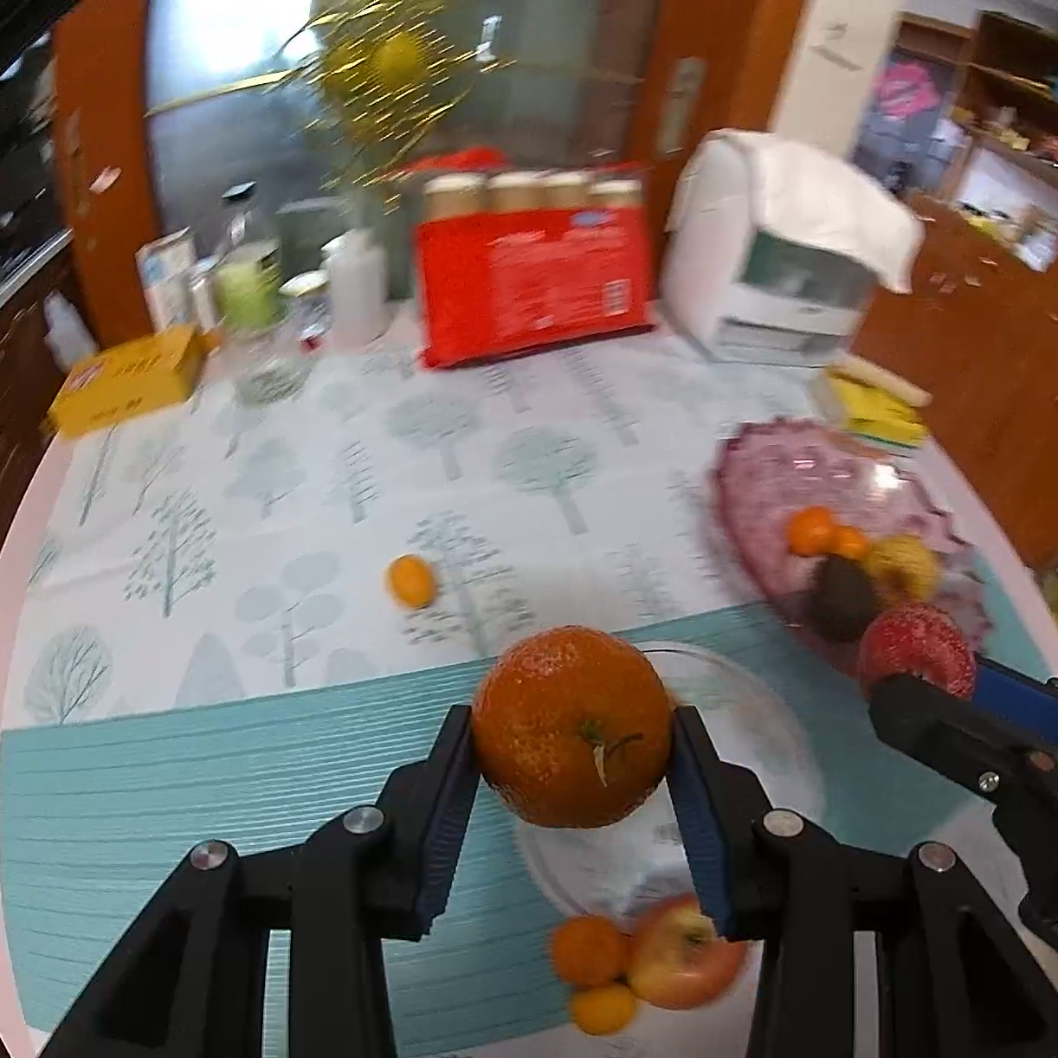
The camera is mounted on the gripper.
Tell me the width of the large orange near (570, 712) in the real world. Answer in m. Round it. Number only. 0.04
How far from the yellow tissue pack near (151, 373) is the red package near (517, 279)? Answer in m. Round it. Number only. 0.40
When you look at this photo, can you tell me which of the two, the large orange near (570, 712) or the red package near (517, 279), is positioned farther away from the camera that took it? red package
